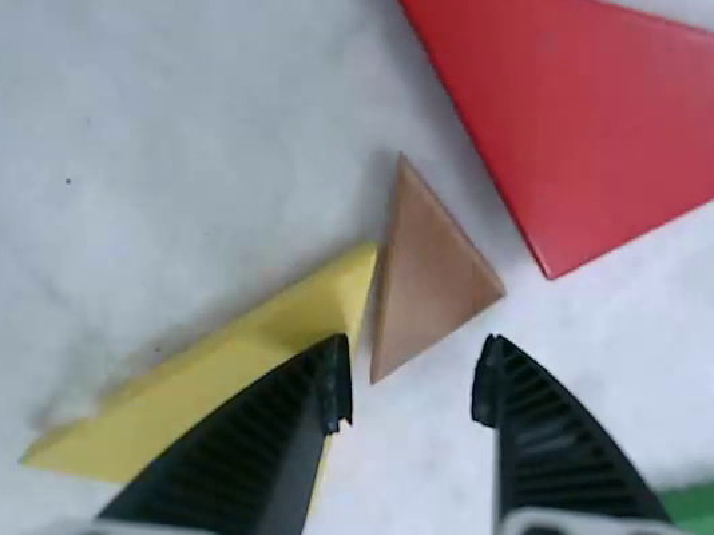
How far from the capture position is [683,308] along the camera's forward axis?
0.14m

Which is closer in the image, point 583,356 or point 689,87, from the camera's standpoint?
point 689,87

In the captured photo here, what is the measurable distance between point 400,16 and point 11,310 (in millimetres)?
105

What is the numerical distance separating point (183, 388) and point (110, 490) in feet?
0.15

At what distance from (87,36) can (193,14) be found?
0.80 inches

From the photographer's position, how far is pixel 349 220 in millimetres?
131

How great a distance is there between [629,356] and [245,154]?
4.04 inches

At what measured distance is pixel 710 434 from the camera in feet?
0.52

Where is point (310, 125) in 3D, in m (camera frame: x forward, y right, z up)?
(0.122, -0.009, 0.029)

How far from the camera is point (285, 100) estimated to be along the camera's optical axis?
0.392 feet

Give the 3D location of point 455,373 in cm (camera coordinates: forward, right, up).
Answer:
(14.9, 2.4, -2.6)

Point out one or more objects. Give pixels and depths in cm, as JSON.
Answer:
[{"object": "yellow triangle", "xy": [206, 375], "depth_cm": 13.8}, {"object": "red triangle", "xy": [592, 95], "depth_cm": 11.2}, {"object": "small brown triangle", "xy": [425, 274], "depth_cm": 13.0}]

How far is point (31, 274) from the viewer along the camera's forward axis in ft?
0.44

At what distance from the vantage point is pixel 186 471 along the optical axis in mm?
91

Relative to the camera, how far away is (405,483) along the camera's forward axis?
16.3cm

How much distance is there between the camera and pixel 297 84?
0.12 metres

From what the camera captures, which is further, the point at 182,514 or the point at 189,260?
the point at 189,260
